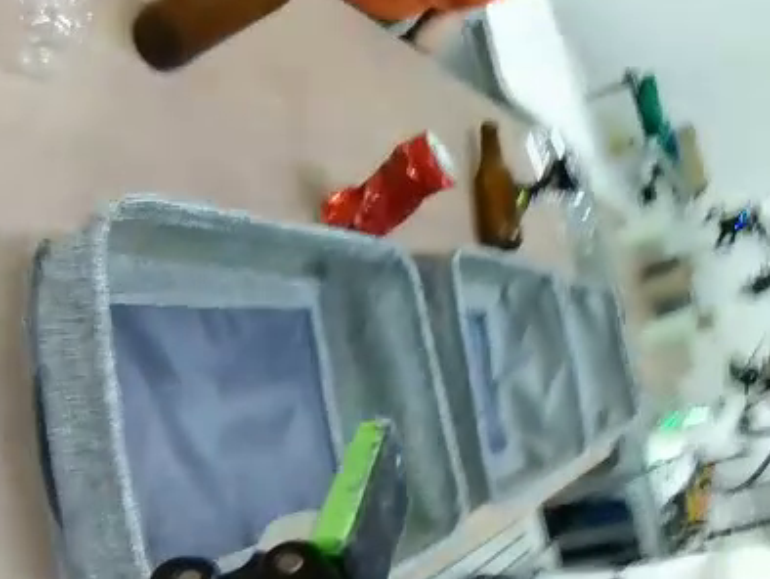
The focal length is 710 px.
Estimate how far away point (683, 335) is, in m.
2.159
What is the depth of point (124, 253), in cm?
37.9
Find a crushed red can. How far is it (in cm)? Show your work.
Pixel: (419, 169)
Opposite edges: (375, 172), (407, 216)
Size in the image = √((407 − 375)² + (216 − 172)²) = 54 px
Actual size ≈ 4.5 cm
Distance from the camera = focal length × actual size ÷ size in the image = 710 × 4.5 ÷ 54 = 59.2 cm
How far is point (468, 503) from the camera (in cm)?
54.3
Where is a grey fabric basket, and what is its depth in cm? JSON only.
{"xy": [167, 257], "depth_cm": 40.8}
